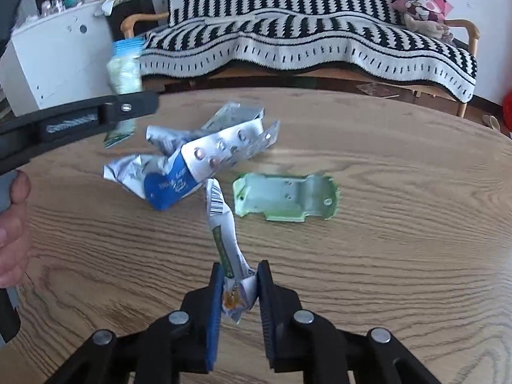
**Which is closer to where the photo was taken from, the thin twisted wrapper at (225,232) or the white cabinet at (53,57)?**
thin twisted wrapper

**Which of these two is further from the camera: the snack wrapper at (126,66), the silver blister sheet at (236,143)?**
silver blister sheet

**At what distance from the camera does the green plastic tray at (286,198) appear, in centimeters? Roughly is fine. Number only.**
19

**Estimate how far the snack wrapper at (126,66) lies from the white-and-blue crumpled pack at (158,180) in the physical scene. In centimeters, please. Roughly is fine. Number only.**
10

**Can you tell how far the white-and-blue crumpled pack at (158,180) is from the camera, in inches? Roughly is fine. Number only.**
8

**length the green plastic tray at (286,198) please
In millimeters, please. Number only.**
81

